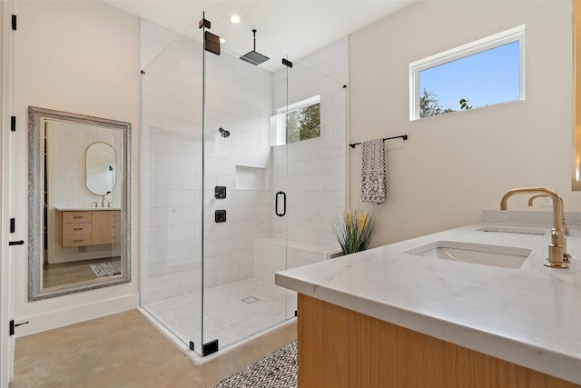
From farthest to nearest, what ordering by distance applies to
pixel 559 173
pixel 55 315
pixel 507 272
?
pixel 55 315 > pixel 559 173 > pixel 507 272

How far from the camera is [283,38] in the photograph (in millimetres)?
3322

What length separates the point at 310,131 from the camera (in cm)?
361

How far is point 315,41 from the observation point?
11.2 feet

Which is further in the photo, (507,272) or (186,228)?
(186,228)

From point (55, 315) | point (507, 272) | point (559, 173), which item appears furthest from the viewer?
point (55, 315)

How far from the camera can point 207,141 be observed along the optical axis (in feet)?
8.81

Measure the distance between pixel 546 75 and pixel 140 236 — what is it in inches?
143

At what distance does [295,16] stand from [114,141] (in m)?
2.15

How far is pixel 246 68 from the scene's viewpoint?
345 centimetres

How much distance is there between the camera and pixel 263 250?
3578mm

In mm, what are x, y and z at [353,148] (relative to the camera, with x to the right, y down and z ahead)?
(706, -508, 3244)

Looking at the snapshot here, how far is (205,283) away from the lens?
306cm

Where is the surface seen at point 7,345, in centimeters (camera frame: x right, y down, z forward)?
(-155, 83, 159)

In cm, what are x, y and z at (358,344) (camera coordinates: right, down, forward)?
(15, 34, 65)

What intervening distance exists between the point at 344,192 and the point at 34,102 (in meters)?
2.94

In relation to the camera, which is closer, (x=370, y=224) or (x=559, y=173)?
(x=559, y=173)

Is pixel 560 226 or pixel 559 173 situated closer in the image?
pixel 560 226

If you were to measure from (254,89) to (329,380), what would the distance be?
134 inches

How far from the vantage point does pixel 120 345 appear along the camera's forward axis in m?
2.10

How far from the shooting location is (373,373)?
62cm

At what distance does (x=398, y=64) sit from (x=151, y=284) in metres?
3.25

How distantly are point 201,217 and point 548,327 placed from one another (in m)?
2.38
